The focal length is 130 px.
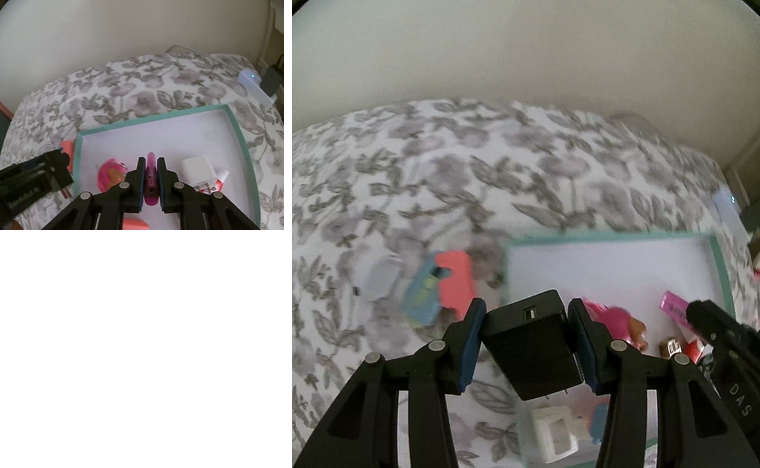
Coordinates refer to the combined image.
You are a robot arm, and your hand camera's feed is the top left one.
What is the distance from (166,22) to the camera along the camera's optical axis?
0.315 m

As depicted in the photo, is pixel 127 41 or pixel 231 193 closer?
pixel 231 193

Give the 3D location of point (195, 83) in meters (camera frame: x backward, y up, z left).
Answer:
(-0.269, 0.074, -0.121)

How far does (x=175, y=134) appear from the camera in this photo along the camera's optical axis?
210mm

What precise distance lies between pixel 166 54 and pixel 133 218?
42.0 cm

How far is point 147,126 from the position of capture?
8.95 inches

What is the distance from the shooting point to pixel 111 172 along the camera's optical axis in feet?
0.473

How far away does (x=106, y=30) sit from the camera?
35.3cm

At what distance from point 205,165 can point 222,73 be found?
0.836 feet

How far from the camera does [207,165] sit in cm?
14.0

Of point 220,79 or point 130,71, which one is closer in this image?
point 220,79

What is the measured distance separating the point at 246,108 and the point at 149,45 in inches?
13.83

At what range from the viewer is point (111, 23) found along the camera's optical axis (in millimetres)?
331

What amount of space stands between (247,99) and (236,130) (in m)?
0.114

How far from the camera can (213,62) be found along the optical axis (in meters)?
0.304

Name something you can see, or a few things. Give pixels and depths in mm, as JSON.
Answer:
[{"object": "pink toy", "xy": [110, 175], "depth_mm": 142}, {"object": "teal-rimmed tray", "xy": [237, 130], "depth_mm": 165}, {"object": "white block", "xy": [198, 171], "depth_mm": 138}]

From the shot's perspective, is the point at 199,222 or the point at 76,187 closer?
the point at 199,222

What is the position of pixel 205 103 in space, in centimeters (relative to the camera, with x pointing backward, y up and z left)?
(-23.2, 2.5, -12.8)
